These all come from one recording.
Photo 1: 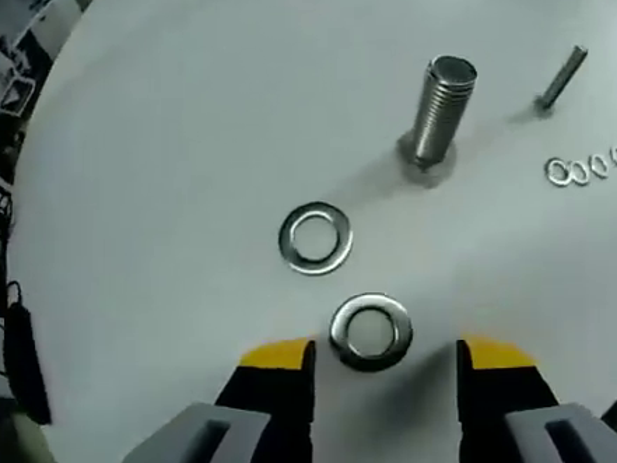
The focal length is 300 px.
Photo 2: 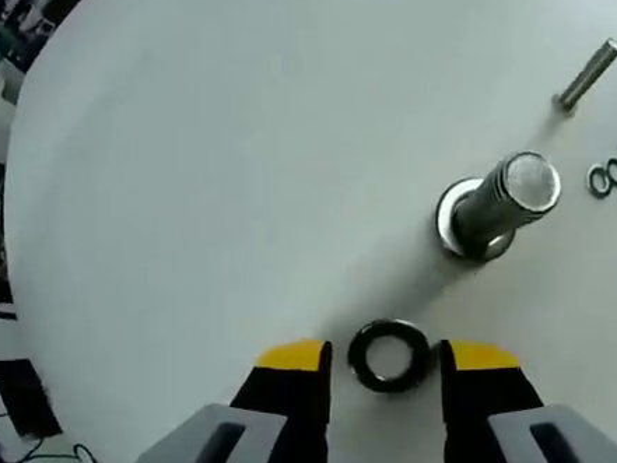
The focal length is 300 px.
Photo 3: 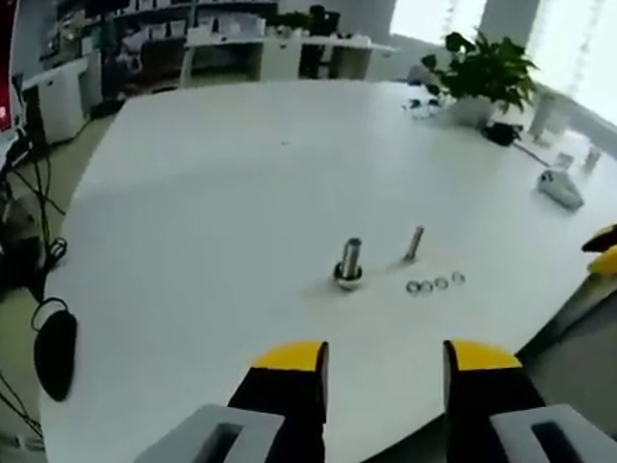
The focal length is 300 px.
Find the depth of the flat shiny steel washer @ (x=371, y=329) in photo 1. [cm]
12.8
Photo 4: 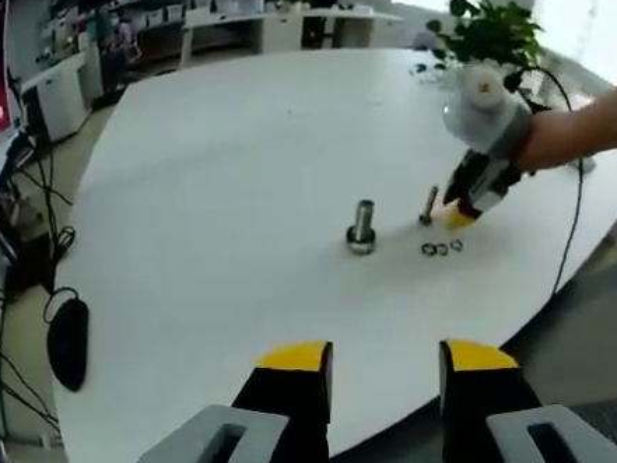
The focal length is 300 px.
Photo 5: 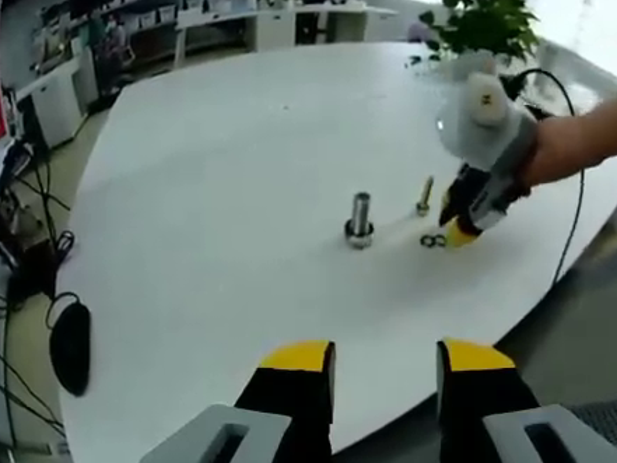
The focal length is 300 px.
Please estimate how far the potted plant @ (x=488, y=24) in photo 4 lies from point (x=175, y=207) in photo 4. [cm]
99.7
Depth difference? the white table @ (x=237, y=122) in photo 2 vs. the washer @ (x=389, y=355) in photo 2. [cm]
4.1
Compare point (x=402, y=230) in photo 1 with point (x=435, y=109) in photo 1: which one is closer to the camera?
point (x=435, y=109) in photo 1
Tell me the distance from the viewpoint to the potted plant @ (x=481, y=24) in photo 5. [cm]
64.8
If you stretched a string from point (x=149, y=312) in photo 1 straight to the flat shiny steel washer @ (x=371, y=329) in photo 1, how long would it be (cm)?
12.5
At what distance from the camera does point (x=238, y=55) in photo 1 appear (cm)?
19.6
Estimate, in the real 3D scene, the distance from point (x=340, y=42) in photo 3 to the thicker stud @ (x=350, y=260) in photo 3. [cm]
321.4
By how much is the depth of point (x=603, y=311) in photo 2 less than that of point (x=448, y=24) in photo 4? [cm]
254.9
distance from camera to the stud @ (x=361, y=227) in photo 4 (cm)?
32.6
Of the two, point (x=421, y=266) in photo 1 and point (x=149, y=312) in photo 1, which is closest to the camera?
point (x=421, y=266) in photo 1
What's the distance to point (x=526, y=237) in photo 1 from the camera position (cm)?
12.2
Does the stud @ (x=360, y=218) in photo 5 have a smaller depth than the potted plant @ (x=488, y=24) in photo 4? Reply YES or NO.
YES
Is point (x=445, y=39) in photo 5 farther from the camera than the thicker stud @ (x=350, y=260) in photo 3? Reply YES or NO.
YES
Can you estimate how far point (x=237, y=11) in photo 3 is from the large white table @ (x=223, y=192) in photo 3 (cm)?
481.5
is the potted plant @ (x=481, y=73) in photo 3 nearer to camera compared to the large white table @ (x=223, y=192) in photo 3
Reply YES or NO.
NO
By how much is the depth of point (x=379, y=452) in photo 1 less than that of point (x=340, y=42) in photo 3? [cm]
265.7
